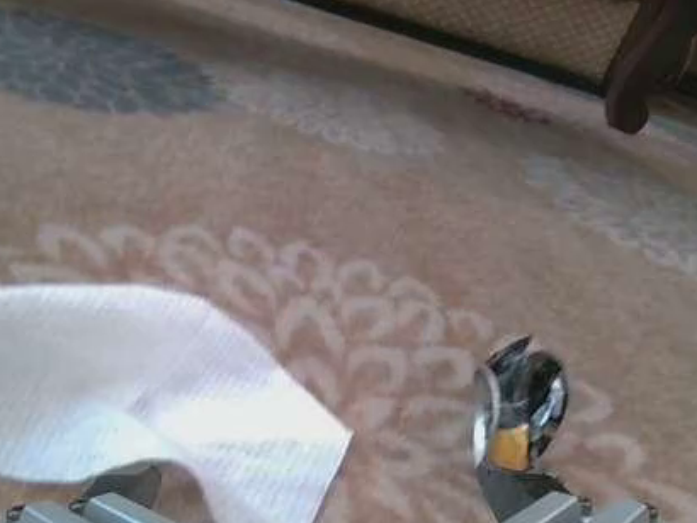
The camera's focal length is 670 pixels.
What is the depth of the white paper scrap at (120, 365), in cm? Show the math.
Actual size ≈ 8.7 cm
Edges: (95, 474), (139, 285)
Apparent size = √((139 − 95)² + (474 − 285)²) = 194 px
Distance = focal length × actual size / apparent size = 670 × 8.7 / 194 = 30.0 cm
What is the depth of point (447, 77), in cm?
139.2
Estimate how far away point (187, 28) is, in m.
1.073
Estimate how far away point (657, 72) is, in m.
1.395
